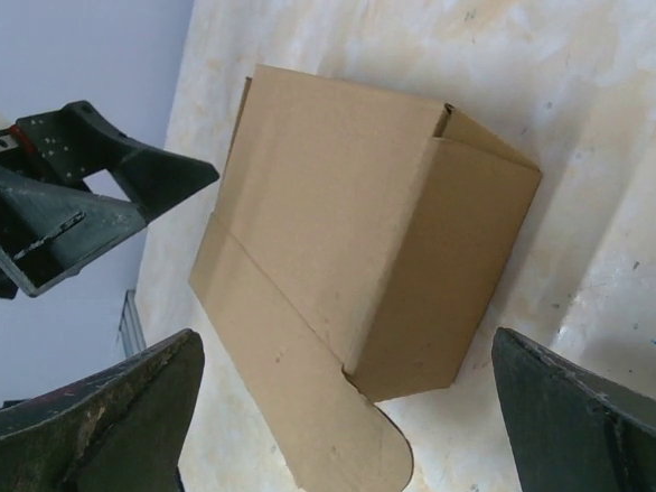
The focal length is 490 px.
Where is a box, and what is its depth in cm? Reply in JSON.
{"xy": [375, 195], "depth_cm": 16.3}
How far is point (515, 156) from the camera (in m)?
0.163
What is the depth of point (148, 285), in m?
0.684
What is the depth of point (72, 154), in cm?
34.2
